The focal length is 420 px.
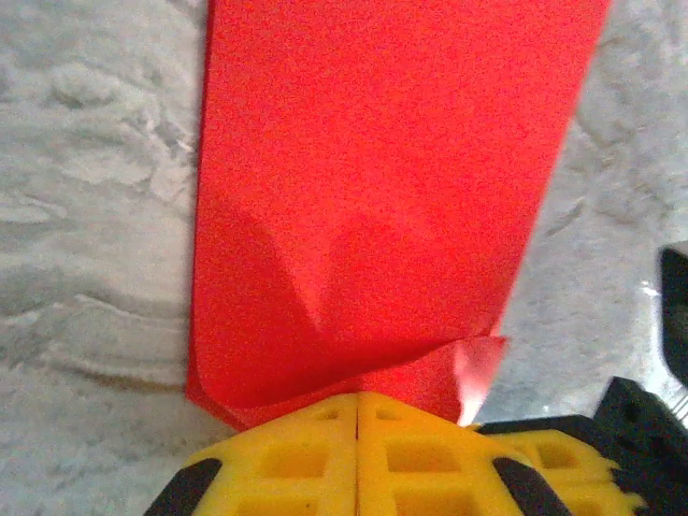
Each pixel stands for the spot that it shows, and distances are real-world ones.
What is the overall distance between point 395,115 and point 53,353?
0.223 feet

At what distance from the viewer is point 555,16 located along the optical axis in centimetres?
9.7

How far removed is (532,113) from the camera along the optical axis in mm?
102

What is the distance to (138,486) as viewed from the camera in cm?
7.5

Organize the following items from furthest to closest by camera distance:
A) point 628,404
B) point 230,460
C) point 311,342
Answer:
1. point 628,404
2. point 311,342
3. point 230,460

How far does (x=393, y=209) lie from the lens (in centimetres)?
8.8

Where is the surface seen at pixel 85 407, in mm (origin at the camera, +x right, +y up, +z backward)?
(-41, -23, -65)

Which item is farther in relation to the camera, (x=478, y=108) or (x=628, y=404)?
(x=628, y=404)

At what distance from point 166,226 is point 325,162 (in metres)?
0.029

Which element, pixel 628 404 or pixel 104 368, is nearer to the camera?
pixel 104 368

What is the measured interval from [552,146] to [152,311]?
10.4 centimetres

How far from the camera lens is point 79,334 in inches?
2.40

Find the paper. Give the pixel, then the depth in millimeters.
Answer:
(375,183), 83 millimeters

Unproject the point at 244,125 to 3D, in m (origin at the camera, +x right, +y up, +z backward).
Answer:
(-0.016, 0.021, -0.065)

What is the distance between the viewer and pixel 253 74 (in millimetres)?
63

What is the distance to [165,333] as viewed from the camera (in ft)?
0.226

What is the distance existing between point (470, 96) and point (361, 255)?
0.132 feet

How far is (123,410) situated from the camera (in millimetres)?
69
